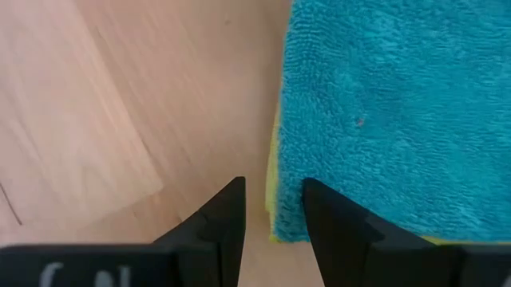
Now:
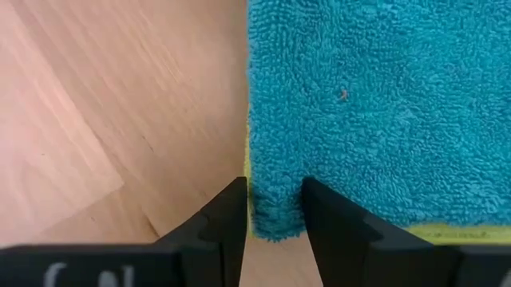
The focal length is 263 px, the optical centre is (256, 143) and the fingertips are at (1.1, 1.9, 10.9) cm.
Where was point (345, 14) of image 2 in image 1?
[361, 58]
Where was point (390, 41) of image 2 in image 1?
[392, 84]
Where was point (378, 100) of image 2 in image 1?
[379, 130]
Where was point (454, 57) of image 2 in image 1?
[444, 101]
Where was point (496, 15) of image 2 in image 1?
[479, 70]
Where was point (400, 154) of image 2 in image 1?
[401, 174]
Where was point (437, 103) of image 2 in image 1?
[429, 136]
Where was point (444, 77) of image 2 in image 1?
[434, 116]
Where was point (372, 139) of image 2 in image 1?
[376, 160]
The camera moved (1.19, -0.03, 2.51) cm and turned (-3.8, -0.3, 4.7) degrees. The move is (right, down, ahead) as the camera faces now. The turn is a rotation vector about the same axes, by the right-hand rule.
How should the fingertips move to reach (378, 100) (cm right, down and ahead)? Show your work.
Match in image 1: (379, 130)
Lens distortion: small
Corrected for the turn = (379, 130) rotated by (3.8, 0.3, -4.7) degrees = (379, 102)
Shift in y = 102 - 100 = 2 px, too small to triangulate
Depth by eye: about 11.8 cm
Right of the camera = (x - centre x) * depth / focal length = (378 - 256) * 11.8 / 263 = 5.5 cm
Down from the camera = (y - centre y) * depth / focal length = (100 - 143) * 11.8 / 263 = -1.9 cm
From the fingertips = (right, down, depth) - fingertips = (5.5, -1.9, 11.8) - (1.1, 1.9, 10.9) = (4.4, -3.8, 0.9) cm
Would closing now pinch that exact spot? no
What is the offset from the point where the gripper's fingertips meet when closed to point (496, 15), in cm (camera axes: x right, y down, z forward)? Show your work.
Match in image 1: (479, 70)
Lens distortion: small, but there's too little parallax to triangulate reliably
Depth by eye: about 12.4 cm
Right of the camera = (x - centre x) * depth / focal length = (496 - 256) * 12.4 / 263 = 11.3 cm
Down from the camera = (y - centre y) * depth / focal length = (15 - 143) * 12.4 / 263 = -6.0 cm
From the fingertips = (right, down, depth) - fingertips = (11.3, -6.0, 12.4) - (1.1, 1.9, 10.9) = (10.2, -7.9, 1.5) cm
Would closing now pinch that exact spot? no
